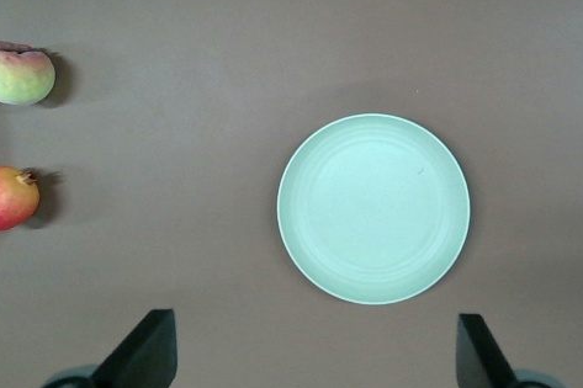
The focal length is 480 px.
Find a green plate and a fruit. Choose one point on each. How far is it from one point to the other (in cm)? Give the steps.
Green plate: pixel (375, 195), depth ≈ 57.8 cm
Fruit: pixel (16, 73), depth ≈ 54.8 cm
Gap across the image ≈ 44.1 cm
Depth gap = 57.8 - 54.8 = 3.0 cm
Straight-line distance = √(gap across the image² + depth gap²) = √(44.1² + 3.0²) = 44.2 cm
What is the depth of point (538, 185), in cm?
56.3
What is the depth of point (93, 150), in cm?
61.2
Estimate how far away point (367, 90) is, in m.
0.577
